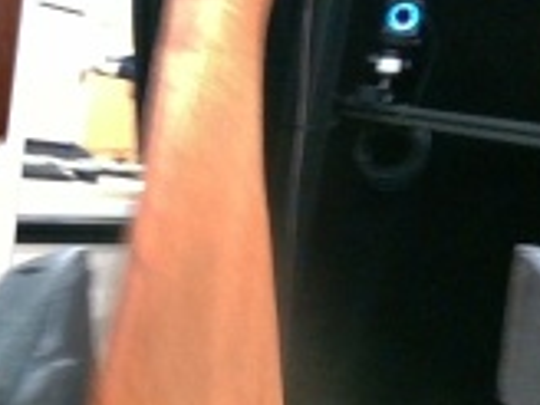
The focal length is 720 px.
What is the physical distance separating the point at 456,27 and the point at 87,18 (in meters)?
0.95

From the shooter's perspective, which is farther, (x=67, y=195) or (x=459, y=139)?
(x=67, y=195)

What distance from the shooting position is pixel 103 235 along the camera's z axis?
123.0 cm

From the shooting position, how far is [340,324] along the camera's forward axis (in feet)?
5.07

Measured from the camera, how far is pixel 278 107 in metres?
1.49

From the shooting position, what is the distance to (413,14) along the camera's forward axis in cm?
145.2

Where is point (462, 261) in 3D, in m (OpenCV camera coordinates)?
(0.361, 0.114, 1.361)

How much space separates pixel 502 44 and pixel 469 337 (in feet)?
1.77

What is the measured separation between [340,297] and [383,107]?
1.358ft

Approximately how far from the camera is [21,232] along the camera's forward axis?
1.10 m

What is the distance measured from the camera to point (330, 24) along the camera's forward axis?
1.43m

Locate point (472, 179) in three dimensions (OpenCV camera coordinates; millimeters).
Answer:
(376, -41, 1362)

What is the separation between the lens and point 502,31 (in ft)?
4.39

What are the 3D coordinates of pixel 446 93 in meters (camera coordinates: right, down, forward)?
(0.338, -0.207, 1.417)

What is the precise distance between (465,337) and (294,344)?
425 mm

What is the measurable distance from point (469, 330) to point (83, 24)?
1.21 metres

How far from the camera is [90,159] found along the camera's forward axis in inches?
83.87

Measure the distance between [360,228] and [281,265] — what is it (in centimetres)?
18.4

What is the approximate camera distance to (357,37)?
1528 millimetres
